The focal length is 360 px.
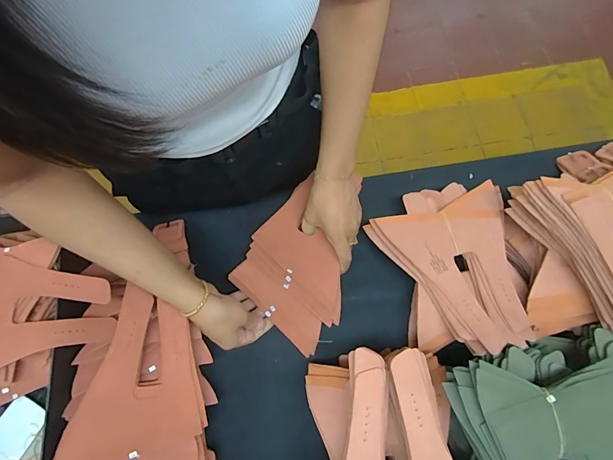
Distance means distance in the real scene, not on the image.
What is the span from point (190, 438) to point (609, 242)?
531 mm

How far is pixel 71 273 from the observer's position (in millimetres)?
432

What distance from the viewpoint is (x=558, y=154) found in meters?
0.581

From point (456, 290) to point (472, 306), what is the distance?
0.086 ft

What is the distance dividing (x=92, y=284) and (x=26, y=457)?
25.7 centimetres

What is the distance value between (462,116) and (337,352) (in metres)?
1.314

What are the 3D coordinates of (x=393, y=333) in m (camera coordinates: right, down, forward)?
(0.122, 0.145, 0.507)

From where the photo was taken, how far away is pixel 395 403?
1.271 ft

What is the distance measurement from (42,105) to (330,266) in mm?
371

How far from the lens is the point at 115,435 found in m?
0.413

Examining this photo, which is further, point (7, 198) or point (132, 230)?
point (132, 230)

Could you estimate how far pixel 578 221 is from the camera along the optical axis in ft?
1.314

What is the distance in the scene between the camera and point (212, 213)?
0.574m

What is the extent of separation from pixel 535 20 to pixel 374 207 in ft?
5.112

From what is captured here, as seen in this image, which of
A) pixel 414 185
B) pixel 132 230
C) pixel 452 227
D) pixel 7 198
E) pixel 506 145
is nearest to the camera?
pixel 7 198

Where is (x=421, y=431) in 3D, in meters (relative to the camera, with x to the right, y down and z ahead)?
(0.112, 0.197, 0.351)

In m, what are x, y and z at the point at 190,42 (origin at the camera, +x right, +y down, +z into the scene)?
(-0.070, -0.113, 0.216)

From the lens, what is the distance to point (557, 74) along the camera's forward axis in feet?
4.775

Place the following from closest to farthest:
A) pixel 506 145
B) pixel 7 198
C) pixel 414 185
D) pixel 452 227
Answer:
pixel 7 198
pixel 452 227
pixel 414 185
pixel 506 145

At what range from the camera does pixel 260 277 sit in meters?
0.514

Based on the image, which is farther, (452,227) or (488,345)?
(452,227)

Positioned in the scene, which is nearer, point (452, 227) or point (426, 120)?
point (452, 227)

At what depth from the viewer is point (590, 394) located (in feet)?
1.163
